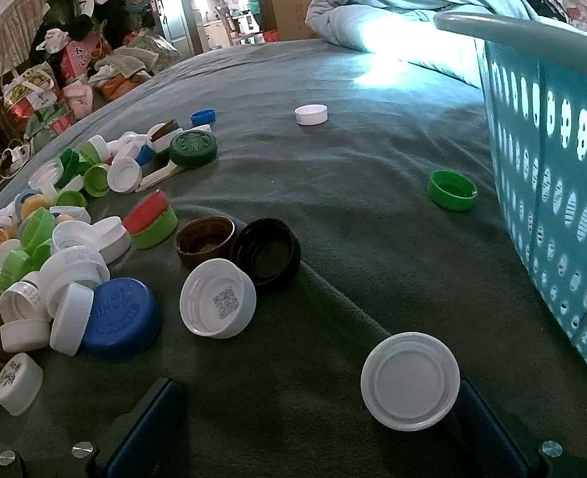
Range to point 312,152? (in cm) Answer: 23.6 centimeters
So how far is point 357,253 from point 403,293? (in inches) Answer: 1.2 inches
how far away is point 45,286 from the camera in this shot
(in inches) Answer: 4.5 inches
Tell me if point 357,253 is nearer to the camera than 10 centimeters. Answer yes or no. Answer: No
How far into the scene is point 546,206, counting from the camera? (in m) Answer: 0.083 meters
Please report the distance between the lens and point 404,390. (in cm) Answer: 8.6 centimeters
